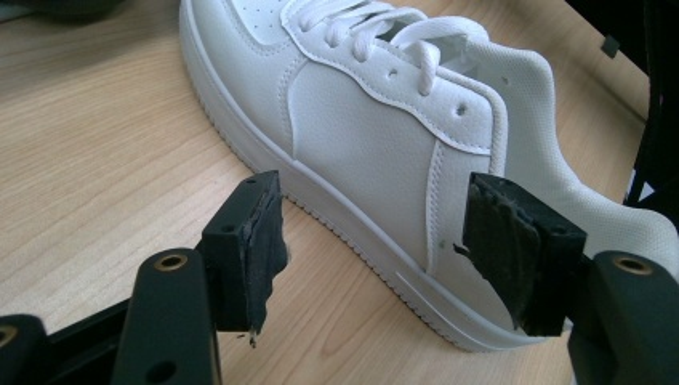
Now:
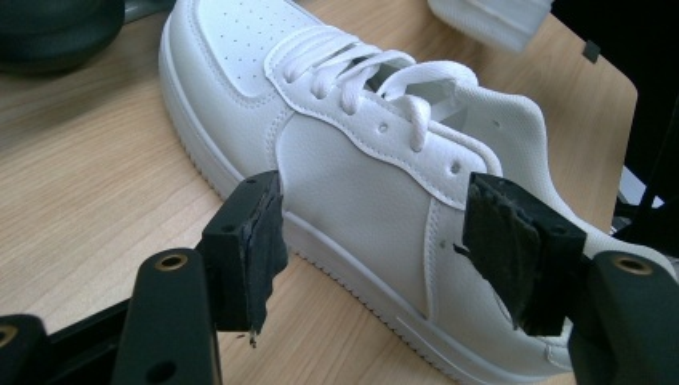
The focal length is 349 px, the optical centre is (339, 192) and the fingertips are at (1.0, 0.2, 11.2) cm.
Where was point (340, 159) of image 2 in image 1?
[349, 106]
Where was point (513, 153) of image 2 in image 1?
[520, 109]
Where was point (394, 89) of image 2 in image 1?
[406, 42]
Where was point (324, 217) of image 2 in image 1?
[330, 165]
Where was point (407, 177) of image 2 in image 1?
[414, 120]
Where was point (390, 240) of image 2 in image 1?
[393, 187]
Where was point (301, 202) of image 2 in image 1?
[310, 150]
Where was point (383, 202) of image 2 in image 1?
[389, 148]
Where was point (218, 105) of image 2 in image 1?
[234, 52]
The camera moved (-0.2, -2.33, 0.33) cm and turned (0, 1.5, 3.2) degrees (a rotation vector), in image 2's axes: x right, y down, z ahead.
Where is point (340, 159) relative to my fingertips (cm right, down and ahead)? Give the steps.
Match in image 1: (349, 106)
Lens distortion: small
With the camera's turn undone = (349, 106) rotated by (0, -1.5, -3.2) degrees = (335, 106)
Disparity in y = 106 - 159 = -53 px
Pixels from centre = 106 - 192 = -86 px
Depth = (focal length * move down - pixels from centre * move ahead) / disparity = (349 * (-2.33) - (-86) * 0.33) / (-53) = (-813.17 - (-28.38)) / (-53) = -784.79 / (-53) = 14.8 cm
Right of the camera = (x - centre x) * depth / focal length = (340 - 339) * 14.8 / 349 = 0.0 cm
Down from the camera = (y - centre y) * depth / focal length = (159 - 192) * 14.8 / 349 = -1.4 cm
Offset = (right, down, depth) - fingertips = (0.0, -1.4, 14.8) - (1.0, 0.2, 11.2) = (-1.0, -1.6, 3.6) cm
Between the fingers? no
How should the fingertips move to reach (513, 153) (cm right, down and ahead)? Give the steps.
Match in image 1: (520, 109)
Lens distortion: small
With the camera's turn undone = (520, 109) rotated by (0, -1.5, -3.2) degrees = (504, 100)
Disparity in y = 100 - 153 = -53 px
Pixels from centre = 100 - 192 = -92 px
Depth = (focal length * move down - pixels from centre * move ahead) / disparity = (349 * (-2.33) - (-92) * 0.33) / (-53) = (-813.17 - (-30.36)) / (-53) = -782.81 / (-53) = 14.8 cm
Right of the camera = (x - centre x) * depth / focal length = (513 - 339) * 14.8 / 349 = 7.4 cm
Down from the camera = (y - centre y) * depth / focal length = (153 - 192) * 14.8 / 349 = -1.7 cm
Offset = (right, down, depth) - fingertips = (7.4, -1.7, 14.8) - (1.0, 0.2, 11.2) = (6.4, -1.9, 3.6) cm
Between the fingers? no
